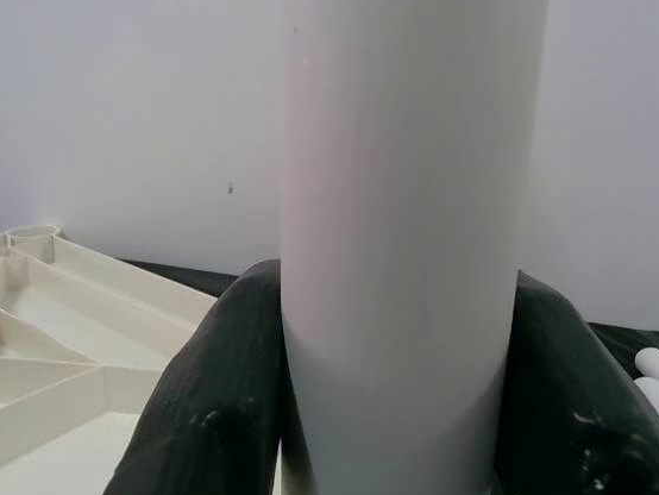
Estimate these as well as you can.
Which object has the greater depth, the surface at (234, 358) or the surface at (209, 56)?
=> The surface at (209, 56).
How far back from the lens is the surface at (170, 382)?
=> Approx. 6.1 cm.
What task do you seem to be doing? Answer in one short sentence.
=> I seem to be gripping a white cylinder to move or fit it somewhere.
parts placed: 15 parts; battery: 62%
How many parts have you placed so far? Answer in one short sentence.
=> I have placed 15 parts so far.
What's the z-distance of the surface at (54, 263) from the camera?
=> Approx. 51.3 cm.
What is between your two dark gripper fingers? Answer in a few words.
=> A smooth white cylinder
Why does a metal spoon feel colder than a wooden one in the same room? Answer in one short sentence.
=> Metal conducts heat away from your hand faster than wood does.
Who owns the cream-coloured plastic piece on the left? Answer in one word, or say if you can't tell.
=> Unknown
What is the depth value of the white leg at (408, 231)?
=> Approx. 5.9 cm.
